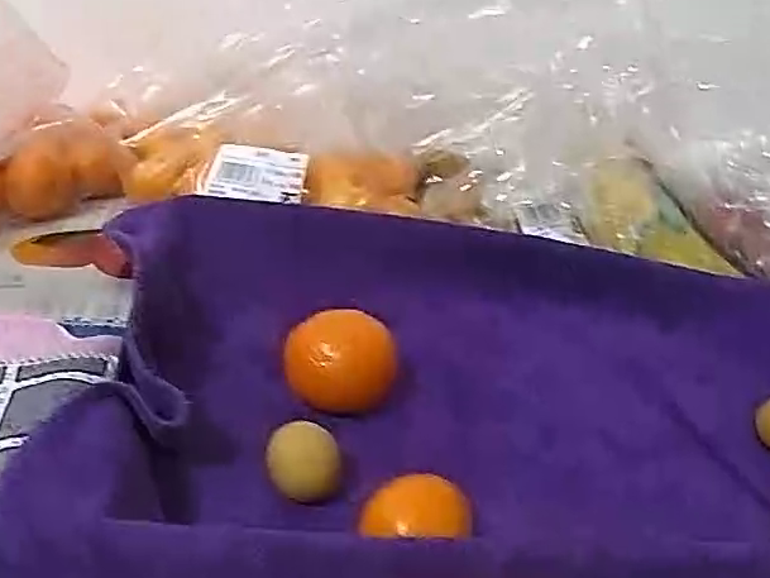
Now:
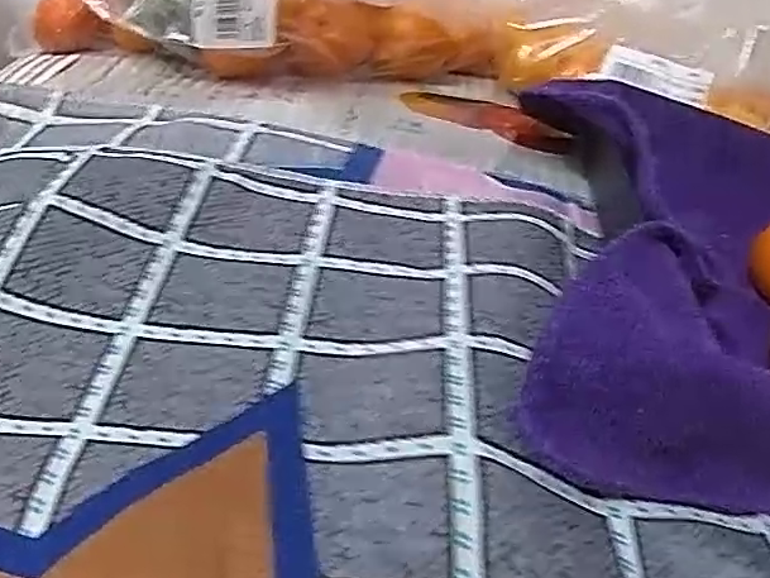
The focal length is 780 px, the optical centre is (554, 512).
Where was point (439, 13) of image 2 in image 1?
[61, 148]
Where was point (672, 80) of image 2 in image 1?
[275, 169]
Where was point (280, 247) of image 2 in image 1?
out of view
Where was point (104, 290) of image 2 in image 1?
out of view
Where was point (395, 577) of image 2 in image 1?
out of view
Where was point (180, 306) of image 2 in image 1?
out of view
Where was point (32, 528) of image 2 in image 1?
out of view
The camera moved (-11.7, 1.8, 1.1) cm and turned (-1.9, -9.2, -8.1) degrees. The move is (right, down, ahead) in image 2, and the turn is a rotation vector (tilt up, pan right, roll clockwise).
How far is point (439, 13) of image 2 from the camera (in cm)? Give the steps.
Match in image 1: (61, 148)
Lens distortion: too large to triangulate
Estimated depth ≈ 33.9 cm
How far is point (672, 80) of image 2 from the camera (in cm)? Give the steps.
Match in image 1: (275, 169)
Lens distortion: too large to triangulate
Estimated depth ≈ 34.6 cm
